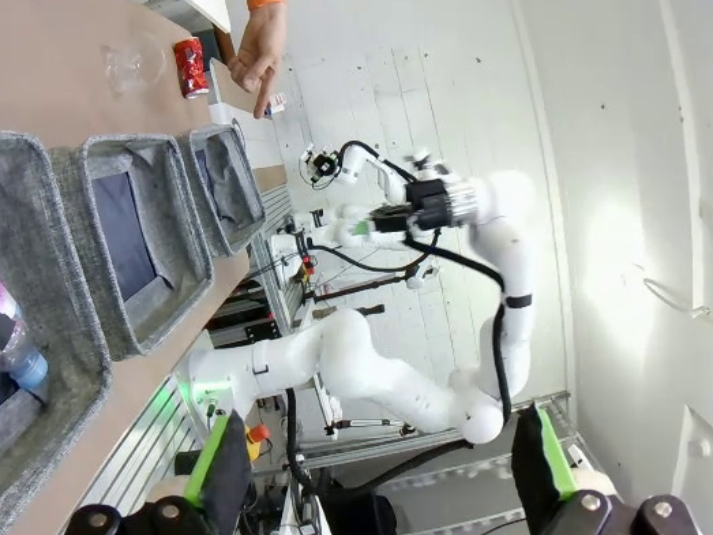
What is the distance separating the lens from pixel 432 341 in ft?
12.43

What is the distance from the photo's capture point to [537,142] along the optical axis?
11.537ft

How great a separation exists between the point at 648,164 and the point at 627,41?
0.68 m

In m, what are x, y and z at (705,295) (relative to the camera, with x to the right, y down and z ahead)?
(1.698, 0.113, 1.987)

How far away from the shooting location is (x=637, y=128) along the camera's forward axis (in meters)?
2.32

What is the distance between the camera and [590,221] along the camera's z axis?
3.09 meters

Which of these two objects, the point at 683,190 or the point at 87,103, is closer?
the point at 87,103

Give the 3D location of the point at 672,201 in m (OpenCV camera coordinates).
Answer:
(1.601, -0.354, 2.143)

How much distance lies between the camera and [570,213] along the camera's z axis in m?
3.38

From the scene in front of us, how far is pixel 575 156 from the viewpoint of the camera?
310.3 centimetres

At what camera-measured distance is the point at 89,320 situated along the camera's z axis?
360 mm

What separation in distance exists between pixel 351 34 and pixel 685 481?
144.84 inches

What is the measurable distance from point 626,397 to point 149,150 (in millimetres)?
3242

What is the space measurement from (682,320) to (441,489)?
7.010 feet

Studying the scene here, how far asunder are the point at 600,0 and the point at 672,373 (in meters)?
2.14

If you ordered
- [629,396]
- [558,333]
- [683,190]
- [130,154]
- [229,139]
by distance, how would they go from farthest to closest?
1. [558,333]
2. [629,396]
3. [683,190]
4. [229,139]
5. [130,154]

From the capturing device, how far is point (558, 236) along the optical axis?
3.62 metres

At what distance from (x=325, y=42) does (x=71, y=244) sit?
345.2 centimetres

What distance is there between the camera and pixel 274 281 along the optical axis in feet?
6.83

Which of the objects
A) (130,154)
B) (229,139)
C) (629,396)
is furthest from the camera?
(629,396)

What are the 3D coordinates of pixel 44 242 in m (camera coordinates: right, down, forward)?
(-0.248, -0.023, 0.340)

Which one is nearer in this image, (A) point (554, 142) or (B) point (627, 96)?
(B) point (627, 96)

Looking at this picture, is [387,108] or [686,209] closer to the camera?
[686,209]
